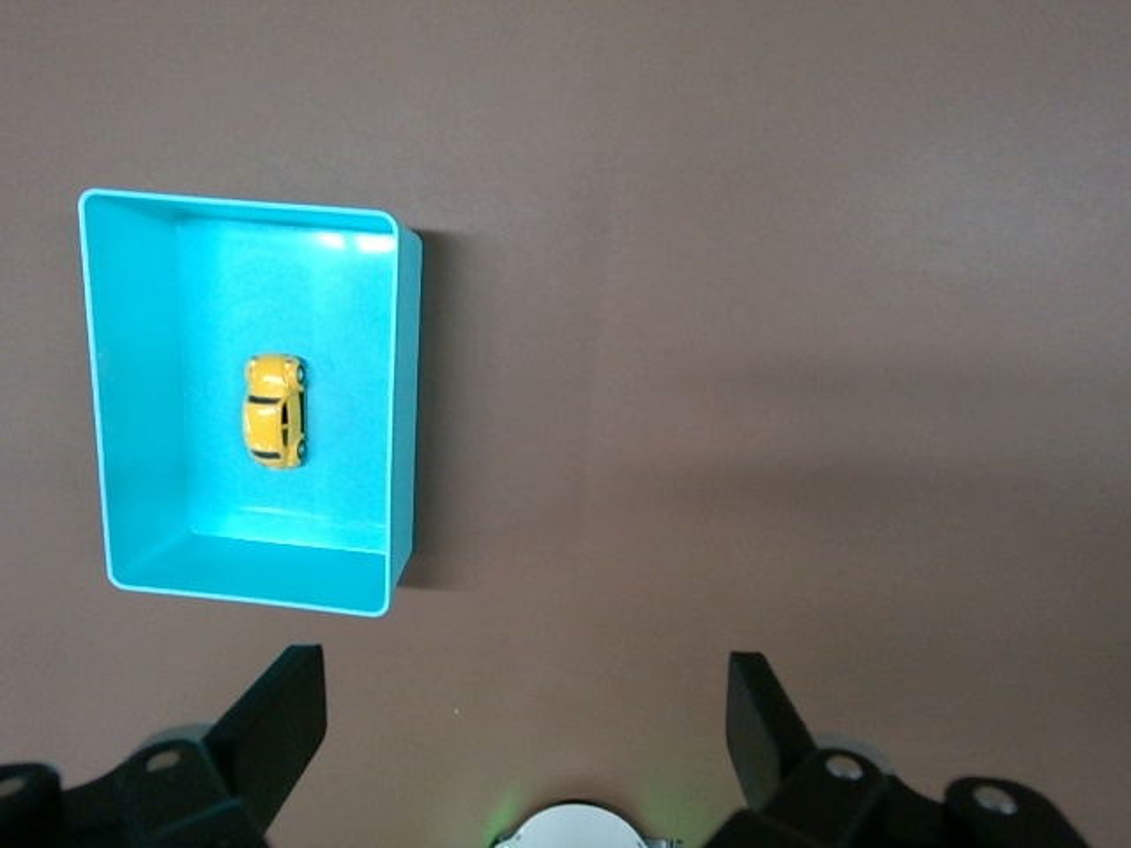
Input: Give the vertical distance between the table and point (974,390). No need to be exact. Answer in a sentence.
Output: Its height is 0 millimetres.
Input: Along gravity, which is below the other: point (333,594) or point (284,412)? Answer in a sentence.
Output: Point (284,412) is lower.
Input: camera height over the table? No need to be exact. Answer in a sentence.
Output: It's 603 millimetres up.
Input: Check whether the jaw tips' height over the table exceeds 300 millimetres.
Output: Yes
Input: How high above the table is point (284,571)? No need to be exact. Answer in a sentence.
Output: It's 44 millimetres up.
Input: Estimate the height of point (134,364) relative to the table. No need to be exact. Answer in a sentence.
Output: It's 53 millimetres up.
